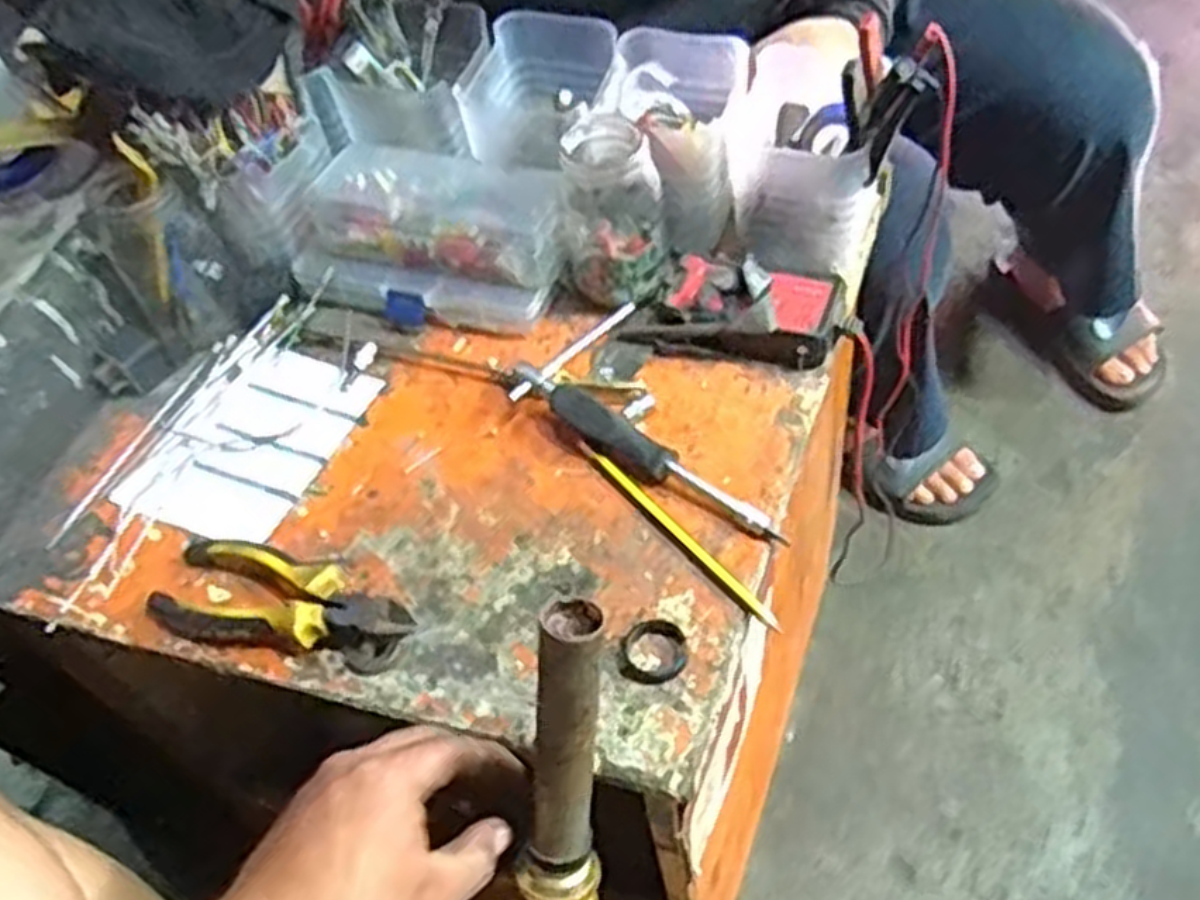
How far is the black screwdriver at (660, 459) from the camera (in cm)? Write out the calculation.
Edge pixels: (523, 366), (767, 541)
Actual span parallel to the image plane: about 17.4 cm
Apparent span = sqrt((767 - 523)^2 + (541 - 366)^2) = 300 px
Focal length: about 1070 px
Depth = focal length * actual span / apparent span = 1070 * 17.4 / 300 = 62.1 cm
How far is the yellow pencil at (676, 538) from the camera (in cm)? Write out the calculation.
Edge pixels: (580, 442), (778, 629)
Actual span parallel to the image plane: about 15.3 cm
Apparent span = sqrt((778 - 580)^2 + (629 - 442)^2) = 272 px
Depth = focal length * actual span / apparent span = 1070 * 15.3 / 272 = 60.2 cm
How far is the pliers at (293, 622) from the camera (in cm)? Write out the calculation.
Edge pixels: (149, 596), (399, 644)
Actual span parallel to the image plane: about 13.8 cm
Apparent span = sqrt((399 - 149)^2 + (644 - 596)^2) = 255 px
Depth = focal length * actual span / apparent span = 1070 * 13.8 / 255 = 57.9 cm
